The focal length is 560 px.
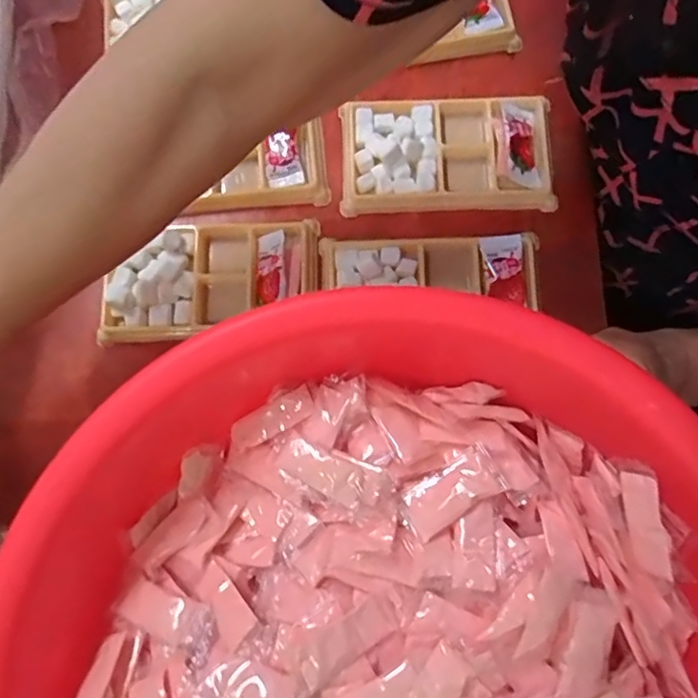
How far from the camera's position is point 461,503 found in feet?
0.863

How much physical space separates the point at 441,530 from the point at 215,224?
0.232 metres

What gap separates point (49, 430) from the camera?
1.170 feet

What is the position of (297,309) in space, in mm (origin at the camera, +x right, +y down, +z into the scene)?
(-22, -17, 239)

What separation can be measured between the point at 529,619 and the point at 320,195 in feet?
0.875

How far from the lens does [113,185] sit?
0.248m

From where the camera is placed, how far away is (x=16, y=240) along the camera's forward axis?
24.3 centimetres

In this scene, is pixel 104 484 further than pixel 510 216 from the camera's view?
No

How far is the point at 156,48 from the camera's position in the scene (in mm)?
230

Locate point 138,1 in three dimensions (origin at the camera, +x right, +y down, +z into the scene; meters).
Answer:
(-0.145, -0.240, 0.389)

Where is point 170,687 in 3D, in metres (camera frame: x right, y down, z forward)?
(-0.079, 0.150, 0.250)

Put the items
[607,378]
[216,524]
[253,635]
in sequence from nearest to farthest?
[607,378] → [253,635] → [216,524]

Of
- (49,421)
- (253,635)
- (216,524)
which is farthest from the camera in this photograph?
(49,421)

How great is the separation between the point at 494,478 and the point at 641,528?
0.218ft

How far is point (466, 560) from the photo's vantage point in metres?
0.258

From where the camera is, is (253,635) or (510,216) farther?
(510,216)

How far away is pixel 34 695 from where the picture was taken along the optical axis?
23.9 cm

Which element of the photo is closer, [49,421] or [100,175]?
[100,175]

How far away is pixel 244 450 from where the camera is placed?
0.283 metres

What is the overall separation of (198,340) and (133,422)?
0.141ft

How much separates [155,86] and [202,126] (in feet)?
0.077

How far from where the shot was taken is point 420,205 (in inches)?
14.31

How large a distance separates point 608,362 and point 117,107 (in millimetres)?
225
